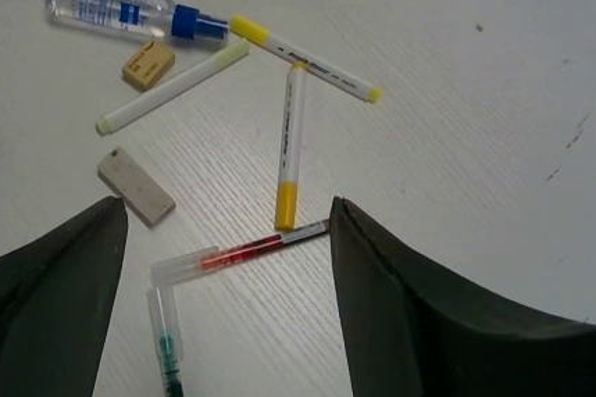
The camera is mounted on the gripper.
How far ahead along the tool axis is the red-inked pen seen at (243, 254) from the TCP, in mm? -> 85
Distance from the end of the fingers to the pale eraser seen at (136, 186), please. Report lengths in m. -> 0.211
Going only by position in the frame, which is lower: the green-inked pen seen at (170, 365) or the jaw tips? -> the green-inked pen seen at (170, 365)
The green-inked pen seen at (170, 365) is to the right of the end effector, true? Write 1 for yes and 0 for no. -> 0
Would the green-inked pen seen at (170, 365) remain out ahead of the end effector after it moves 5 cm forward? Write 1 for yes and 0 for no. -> 0
